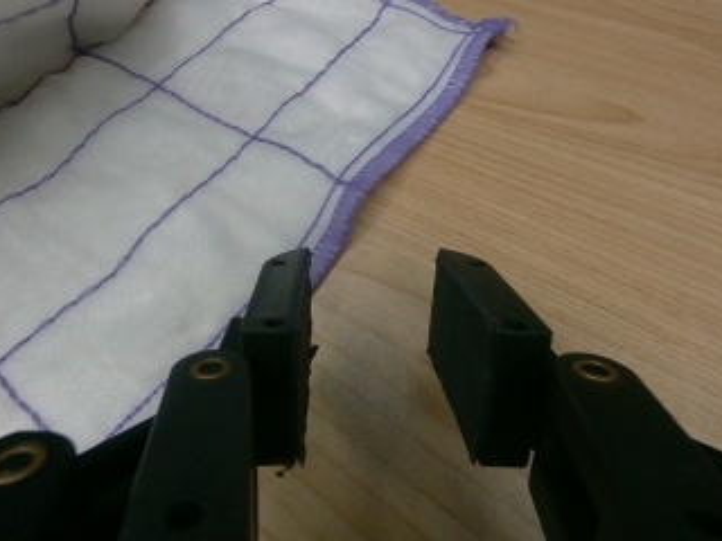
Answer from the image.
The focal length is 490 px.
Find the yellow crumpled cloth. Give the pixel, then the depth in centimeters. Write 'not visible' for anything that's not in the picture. not visible
